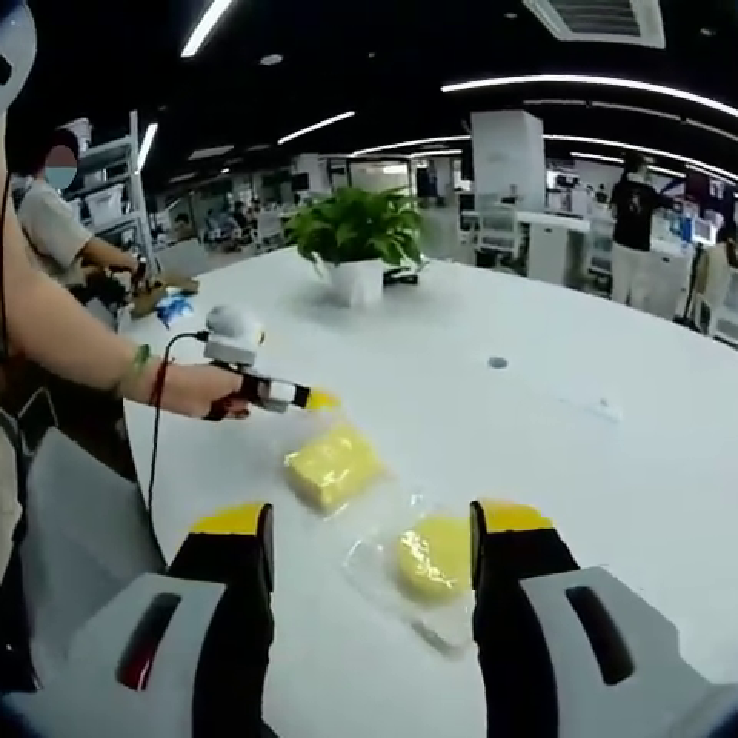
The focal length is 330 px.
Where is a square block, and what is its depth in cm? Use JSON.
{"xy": [331, 465], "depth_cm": 35.5}
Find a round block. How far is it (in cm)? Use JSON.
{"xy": [434, 557], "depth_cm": 24.5}
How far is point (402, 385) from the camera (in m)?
0.548
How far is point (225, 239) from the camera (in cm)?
524.2
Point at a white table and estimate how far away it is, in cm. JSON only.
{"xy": [615, 462], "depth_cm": 33.3}
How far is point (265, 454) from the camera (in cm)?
43.1
